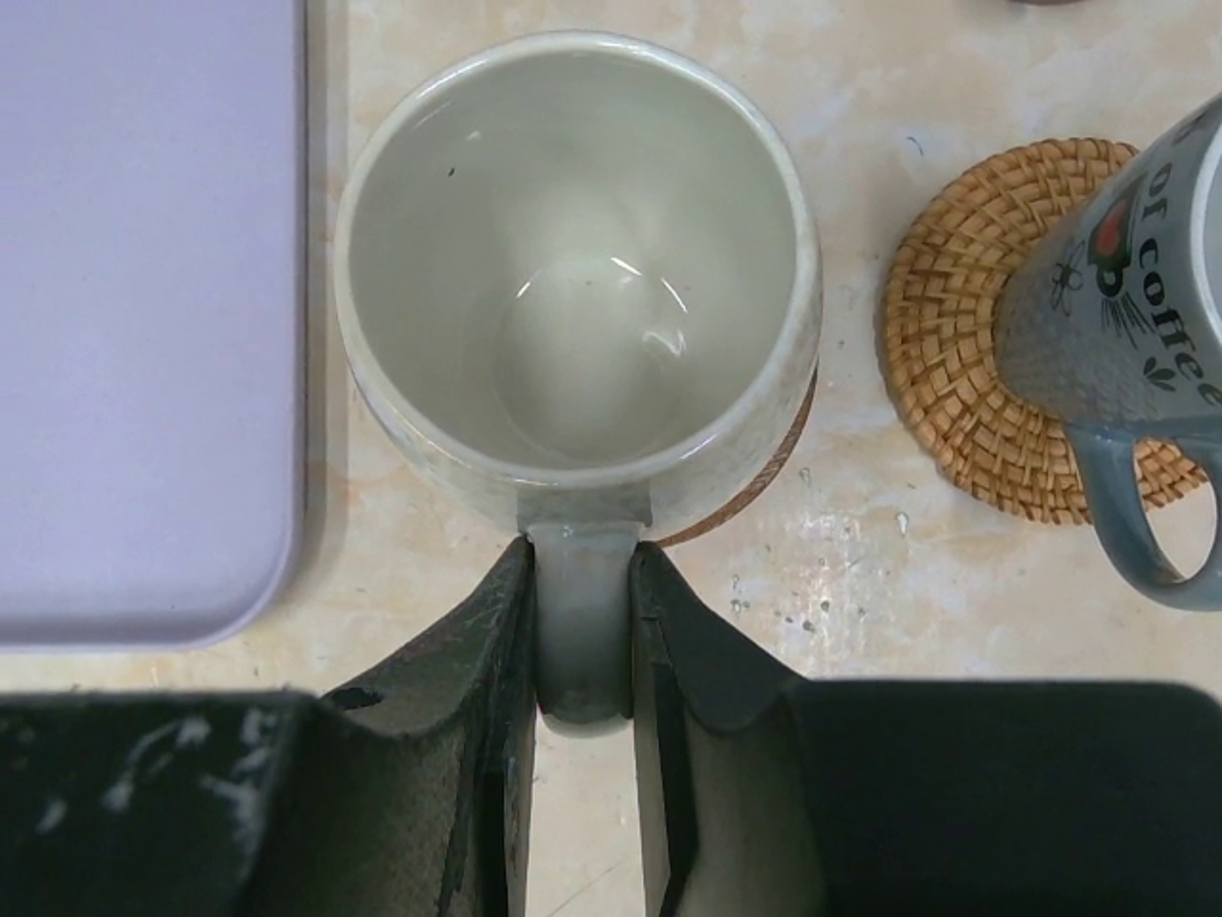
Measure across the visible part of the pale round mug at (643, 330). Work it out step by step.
True span ~ 7.6 cm
Edge pixels: (413, 464), (815, 232)
Apparent span = sqrt((815 - 413)**2 + (464 - 232)**2) = 464 px
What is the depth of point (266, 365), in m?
0.216
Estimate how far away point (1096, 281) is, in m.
0.141
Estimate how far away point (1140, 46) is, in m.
0.212
